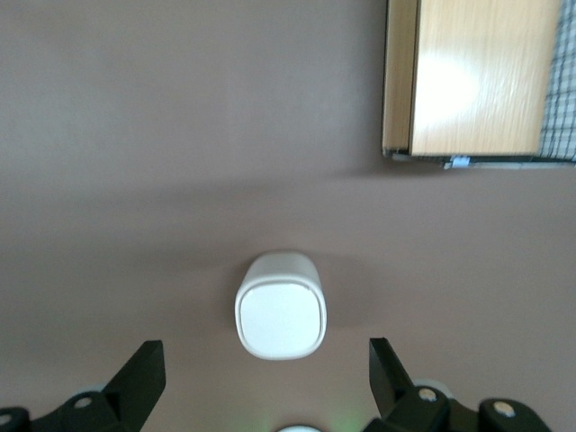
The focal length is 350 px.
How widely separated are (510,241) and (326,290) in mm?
335

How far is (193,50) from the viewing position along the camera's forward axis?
53.8 cm

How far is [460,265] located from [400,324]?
152 millimetres

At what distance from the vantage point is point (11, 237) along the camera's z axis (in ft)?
2.005

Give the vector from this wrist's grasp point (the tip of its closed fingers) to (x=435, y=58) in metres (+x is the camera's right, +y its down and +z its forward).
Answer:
(0.176, -0.237, 0.246)

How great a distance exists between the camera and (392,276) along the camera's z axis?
62.2 cm

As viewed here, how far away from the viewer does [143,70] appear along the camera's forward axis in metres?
0.545

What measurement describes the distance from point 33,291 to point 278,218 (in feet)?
1.558

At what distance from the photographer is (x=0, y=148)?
0.575 m

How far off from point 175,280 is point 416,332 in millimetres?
456

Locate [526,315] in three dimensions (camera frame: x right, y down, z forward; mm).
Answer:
(434, 183, 636)

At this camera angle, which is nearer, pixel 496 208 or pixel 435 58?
pixel 435 58

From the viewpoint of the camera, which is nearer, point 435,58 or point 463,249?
point 435,58

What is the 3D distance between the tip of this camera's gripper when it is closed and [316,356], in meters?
0.553

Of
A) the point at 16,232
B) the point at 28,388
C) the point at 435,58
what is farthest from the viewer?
the point at 28,388

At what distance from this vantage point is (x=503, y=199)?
0.588 m

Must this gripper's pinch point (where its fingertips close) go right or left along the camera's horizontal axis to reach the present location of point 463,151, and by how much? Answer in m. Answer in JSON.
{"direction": "right", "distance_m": 0.221}

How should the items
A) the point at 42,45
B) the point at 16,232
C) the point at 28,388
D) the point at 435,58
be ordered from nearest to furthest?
the point at 435,58 → the point at 42,45 → the point at 16,232 → the point at 28,388

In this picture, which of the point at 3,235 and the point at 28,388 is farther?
the point at 28,388

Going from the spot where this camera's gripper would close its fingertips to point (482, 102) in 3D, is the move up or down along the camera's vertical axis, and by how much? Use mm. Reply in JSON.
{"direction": "up", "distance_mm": 191}

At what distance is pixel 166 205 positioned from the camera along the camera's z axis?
0.596m

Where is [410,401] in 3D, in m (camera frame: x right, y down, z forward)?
(0.032, 0.050, 0.093)

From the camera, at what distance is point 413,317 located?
2.097 feet

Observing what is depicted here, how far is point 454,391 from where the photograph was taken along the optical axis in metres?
0.675

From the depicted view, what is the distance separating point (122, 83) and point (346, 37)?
0.360 m

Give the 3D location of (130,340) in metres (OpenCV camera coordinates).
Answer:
(-0.308, 0.236, 0.656)

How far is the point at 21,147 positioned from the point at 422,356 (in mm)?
806
